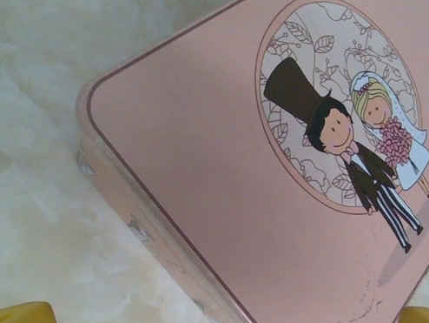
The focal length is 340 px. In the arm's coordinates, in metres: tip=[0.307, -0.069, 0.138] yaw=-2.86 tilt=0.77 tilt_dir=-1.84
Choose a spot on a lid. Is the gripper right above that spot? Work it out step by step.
Lid: at (238, 204)
Spot straight below the gripper: (129, 287)
Gap right in the image ≈ 0.025 m
Gap up in the image ≈ 0.041 m
Image right, in the arm's axes = (cos(yaw), sin(yaw)) = (cos(-2.86), sin(-2.86)) = (-0.961, -0.278)
Image up, in the arm's axes = (-sin(yaw), cos(yaw)) = (0.278, -0.961)
Move = gap right × image right + gap up × image up = 0.025 × (-0.961, -0.278) + 0.041 × (0.278, -0.961) = (-0.013, -0.046) m
Goal = tip + move = (0.307, -0.069) + (-0.013, -0.046) = (0.294, -0.115) m
Distance to move = √((-0.013)² + (-0.046)²) = 0.048 m
Lined up (within 0.02 m)? 0.048 ≥ 0.02, so no
